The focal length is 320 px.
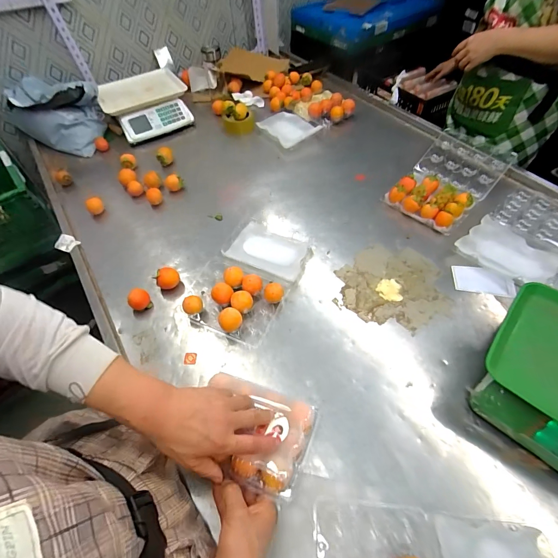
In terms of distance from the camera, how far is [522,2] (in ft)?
2.623

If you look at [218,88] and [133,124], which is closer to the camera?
[133,124]

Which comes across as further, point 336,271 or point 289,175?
point 289,175

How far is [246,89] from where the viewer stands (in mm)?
1188

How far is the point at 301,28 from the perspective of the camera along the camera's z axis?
1391 mm

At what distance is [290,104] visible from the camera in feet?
3.598

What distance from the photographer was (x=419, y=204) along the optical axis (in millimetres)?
770

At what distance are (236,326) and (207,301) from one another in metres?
0.097

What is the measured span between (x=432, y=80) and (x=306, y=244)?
3.651 ft

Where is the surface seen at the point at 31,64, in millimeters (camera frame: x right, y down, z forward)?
(-774, -672, 1004)

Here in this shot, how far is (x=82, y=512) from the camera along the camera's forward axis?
21.3 cm

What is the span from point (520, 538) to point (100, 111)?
1373 mm

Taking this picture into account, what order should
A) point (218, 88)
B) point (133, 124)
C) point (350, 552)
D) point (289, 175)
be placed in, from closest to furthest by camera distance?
1. point (350, 552)
2. point (289, 175)
3. point (133, 124)
4. point (218, 88)

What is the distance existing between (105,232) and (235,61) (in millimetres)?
860

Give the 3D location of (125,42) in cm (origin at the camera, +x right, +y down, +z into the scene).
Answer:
(-54.7, -84.3, 114.4)

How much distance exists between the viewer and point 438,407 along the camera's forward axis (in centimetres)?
53.5

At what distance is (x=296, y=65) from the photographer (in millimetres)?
1272

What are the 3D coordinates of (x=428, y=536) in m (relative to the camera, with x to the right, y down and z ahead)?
(0.197, 0.339, 0.422)

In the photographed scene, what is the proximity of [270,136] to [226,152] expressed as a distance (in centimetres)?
14.7

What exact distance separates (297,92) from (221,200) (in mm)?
562

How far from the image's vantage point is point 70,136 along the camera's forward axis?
99.0 cm

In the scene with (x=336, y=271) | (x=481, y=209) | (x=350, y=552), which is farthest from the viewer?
(x=481, y=209)

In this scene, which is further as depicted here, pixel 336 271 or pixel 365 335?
pixel 336 271
